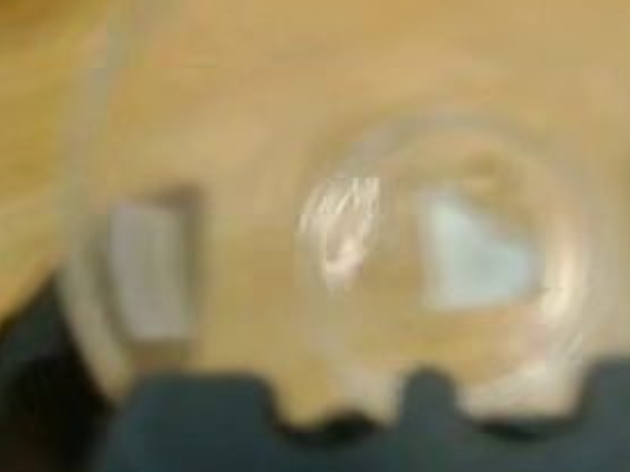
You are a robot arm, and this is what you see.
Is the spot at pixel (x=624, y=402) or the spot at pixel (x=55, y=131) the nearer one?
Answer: spot at pixel (x=624, y=402)
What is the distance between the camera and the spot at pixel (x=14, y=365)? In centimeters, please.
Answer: 8.6
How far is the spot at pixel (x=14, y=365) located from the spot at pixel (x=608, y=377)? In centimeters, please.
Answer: 6.7
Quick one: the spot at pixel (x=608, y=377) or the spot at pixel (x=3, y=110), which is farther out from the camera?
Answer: spot at pixel (x=3, y=110)
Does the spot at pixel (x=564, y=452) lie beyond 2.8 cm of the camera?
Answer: yes
